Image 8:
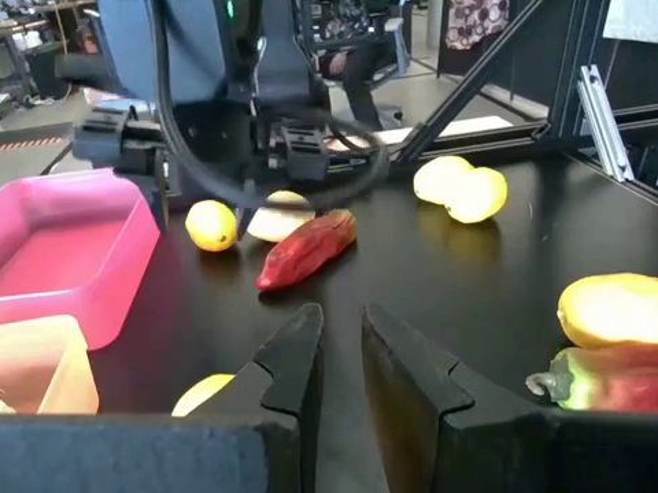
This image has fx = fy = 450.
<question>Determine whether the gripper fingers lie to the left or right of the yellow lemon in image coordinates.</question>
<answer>left</answer>
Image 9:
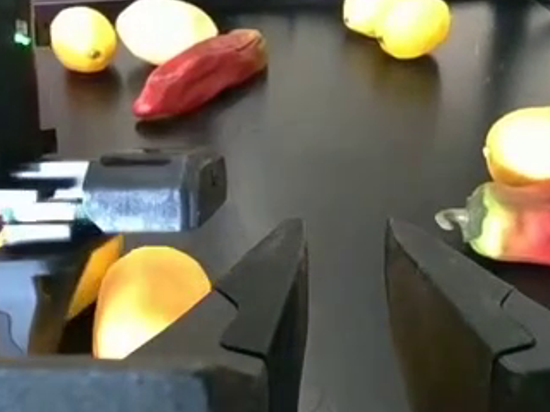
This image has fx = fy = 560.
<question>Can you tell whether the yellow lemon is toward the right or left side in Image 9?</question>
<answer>right</answer>
